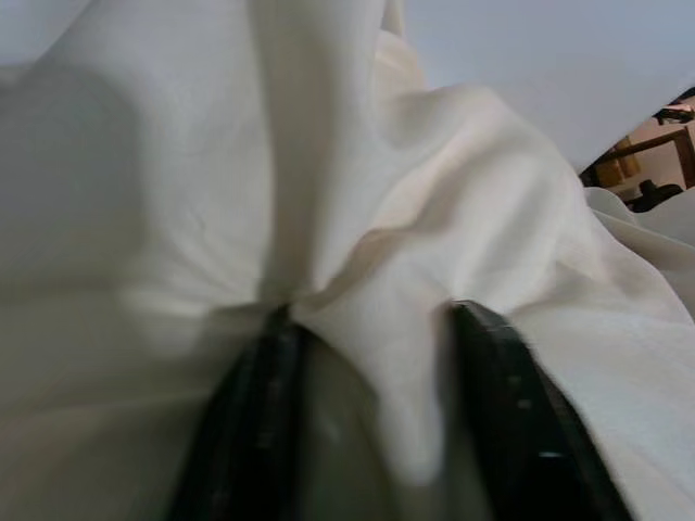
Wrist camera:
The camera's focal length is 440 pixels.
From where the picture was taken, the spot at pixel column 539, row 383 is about 7.7 centimetres away.
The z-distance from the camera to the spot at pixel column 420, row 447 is 8.1 centimetres.
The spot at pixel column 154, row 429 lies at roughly 8.0 centimetres from the camera.
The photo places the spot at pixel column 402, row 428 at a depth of 8.1 centimetres.
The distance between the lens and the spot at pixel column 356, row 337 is 8.5 centimetres.
